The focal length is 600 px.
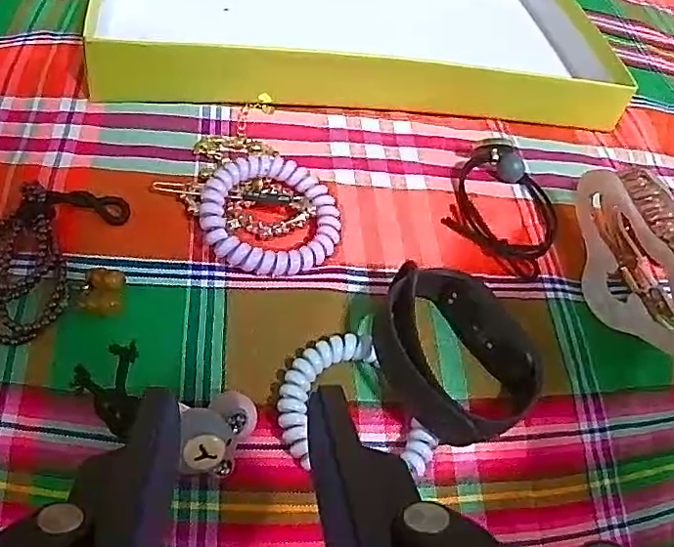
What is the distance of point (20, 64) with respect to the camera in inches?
9.86

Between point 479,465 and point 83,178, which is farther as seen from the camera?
point 83,178

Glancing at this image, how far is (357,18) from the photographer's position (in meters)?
0.32

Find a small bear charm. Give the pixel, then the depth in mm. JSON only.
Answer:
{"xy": [212, 438], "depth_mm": 158}

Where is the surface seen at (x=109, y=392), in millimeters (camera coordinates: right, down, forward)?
(-68, 37, 171)

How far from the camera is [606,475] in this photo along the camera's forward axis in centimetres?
19.7

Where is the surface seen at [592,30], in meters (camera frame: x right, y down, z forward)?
(0.159, -0.142, 0.319)

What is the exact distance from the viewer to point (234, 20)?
29.6 centimetres

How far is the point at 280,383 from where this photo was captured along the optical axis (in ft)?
0.64

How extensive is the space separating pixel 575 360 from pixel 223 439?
5.48 inches

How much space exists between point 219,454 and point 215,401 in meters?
0.02

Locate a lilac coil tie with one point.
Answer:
[271, 212]

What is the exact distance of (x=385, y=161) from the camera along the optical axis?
0.856ft

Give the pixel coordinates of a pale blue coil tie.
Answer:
[306,378]

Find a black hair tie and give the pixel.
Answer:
(501,207)

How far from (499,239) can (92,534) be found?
20.4 centimetres

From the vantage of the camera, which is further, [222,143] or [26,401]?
[222,143]

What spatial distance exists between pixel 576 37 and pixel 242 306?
273 mm

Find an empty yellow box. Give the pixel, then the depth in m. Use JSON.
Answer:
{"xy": [353, 72], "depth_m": 0.254}

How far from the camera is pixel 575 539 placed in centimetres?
18.1

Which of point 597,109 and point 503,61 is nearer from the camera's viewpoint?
point 597,109

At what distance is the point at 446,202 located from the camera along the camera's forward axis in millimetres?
254

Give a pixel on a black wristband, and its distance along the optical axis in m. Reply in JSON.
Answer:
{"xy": [456, 356], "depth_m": 0.213}
